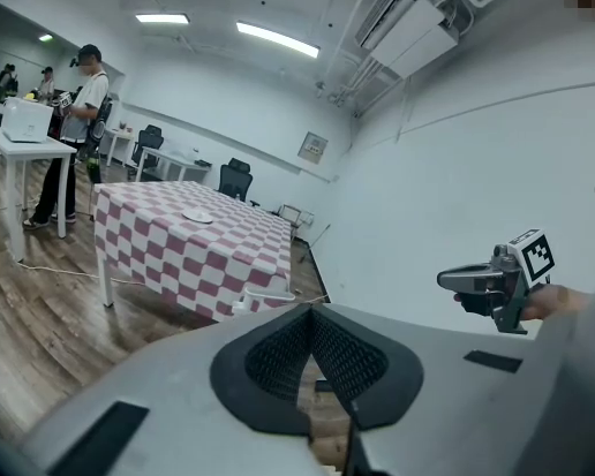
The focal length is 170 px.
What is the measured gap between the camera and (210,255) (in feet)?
2.10

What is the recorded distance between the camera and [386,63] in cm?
127.2

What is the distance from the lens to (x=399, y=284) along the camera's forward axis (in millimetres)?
1108

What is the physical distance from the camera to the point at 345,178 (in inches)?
114.87

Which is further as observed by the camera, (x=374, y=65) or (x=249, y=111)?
(x=249, y=111)

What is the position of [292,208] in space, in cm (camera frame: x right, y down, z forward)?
(-10.7, -60.3, 348.7)

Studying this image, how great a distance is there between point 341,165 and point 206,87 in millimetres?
3244

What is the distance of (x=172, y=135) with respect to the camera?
2.84 meters

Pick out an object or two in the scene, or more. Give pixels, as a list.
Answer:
- person (77, 120)

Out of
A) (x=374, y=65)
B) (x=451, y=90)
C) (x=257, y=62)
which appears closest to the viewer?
(x=451, y=90)

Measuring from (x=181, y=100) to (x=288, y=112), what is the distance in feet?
7.48

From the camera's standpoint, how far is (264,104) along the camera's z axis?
284.0 centimetres

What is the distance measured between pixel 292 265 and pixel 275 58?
369.3cm

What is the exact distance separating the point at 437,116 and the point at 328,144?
240.6 cm

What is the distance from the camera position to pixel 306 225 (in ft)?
12.19

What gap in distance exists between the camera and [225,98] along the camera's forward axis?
2.71 meters

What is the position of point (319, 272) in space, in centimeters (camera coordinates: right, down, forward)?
(32.6, 51.1, 254.0)

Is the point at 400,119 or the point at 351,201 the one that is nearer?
the point at 400,119
